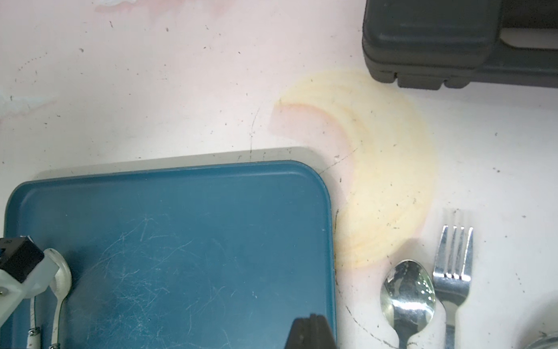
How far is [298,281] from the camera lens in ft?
0.702

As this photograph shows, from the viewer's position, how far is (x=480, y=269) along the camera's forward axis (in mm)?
169

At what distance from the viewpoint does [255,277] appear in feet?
0.752

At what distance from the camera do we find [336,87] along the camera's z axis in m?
0.219

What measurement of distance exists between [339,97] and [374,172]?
0.064 m

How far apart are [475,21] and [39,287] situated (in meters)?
0.397

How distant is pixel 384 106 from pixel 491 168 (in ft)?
0.278

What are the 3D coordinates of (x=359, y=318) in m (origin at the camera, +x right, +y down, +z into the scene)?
(0.062, 0.101, 0.196)

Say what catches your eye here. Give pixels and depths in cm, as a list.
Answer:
- spoon (59, 275): 30.4 cm
- black case (445, 4): 13.6 cm

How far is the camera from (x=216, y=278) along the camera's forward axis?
0.243 metres

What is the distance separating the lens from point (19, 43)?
383 millimetres

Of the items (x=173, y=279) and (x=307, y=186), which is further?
(x=173, y=279)

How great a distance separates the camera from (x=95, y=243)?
0.299 m

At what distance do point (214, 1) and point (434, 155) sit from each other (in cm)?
24.4

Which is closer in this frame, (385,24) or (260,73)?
(385,24)

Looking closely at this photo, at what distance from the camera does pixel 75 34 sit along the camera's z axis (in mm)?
345

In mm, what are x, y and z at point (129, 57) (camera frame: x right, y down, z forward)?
(-158, -117, 310)

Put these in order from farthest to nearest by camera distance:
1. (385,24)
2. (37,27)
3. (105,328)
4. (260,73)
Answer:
(37,27) → (105,328) → (260,73) → (385,24)
